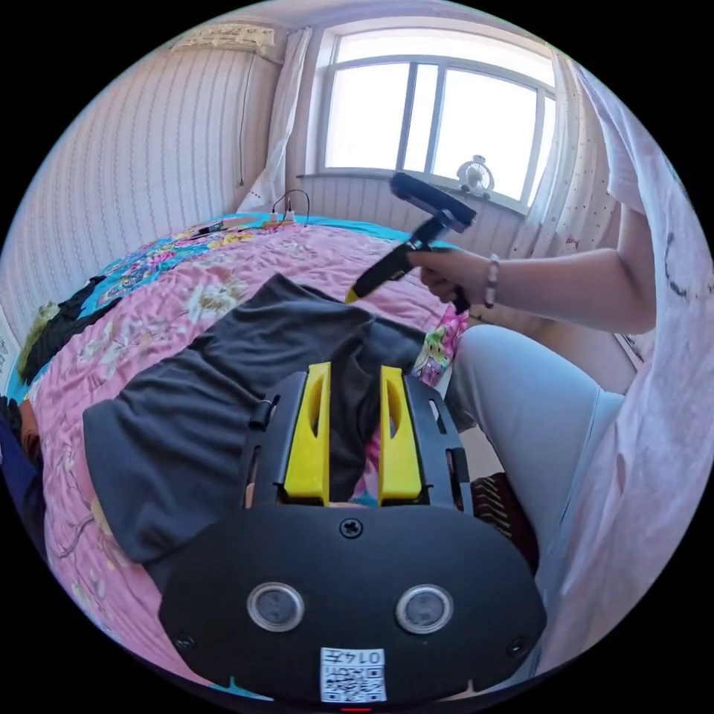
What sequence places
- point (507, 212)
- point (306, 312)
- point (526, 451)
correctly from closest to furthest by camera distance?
point (526, 451), point (306, 312), point (507, 212)

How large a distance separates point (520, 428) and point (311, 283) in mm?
598

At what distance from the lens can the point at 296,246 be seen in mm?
824

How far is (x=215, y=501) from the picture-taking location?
177 mm

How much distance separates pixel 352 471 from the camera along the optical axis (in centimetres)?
24.5

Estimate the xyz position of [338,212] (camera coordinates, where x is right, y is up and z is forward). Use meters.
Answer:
(-0.249, 1.715, 1.996)

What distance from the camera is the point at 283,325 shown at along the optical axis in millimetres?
391

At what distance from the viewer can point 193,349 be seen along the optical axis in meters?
0.335

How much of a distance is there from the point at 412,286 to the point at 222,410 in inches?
23.13

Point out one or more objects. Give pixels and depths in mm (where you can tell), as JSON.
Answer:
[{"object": "window", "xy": [439, 120]}, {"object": "small fan", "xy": [476, 175]}, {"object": "gray short sleeve shirt", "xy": [209, 401], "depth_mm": 265}, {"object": "pink flowered quilt", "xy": [149, 312]}]

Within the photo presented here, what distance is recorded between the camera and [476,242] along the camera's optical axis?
1572 millimetres

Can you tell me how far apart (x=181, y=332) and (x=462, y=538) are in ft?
1.934

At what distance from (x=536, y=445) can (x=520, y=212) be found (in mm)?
2085

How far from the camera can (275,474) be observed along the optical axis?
0.063 meters

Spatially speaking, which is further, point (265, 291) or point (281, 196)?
point (281, 196)

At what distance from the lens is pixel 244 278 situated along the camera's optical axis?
574 millimetres

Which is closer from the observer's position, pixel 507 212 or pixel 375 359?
pixel 375 359

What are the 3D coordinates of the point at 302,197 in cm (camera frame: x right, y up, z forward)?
(-70.5, 203.2, 201.7)
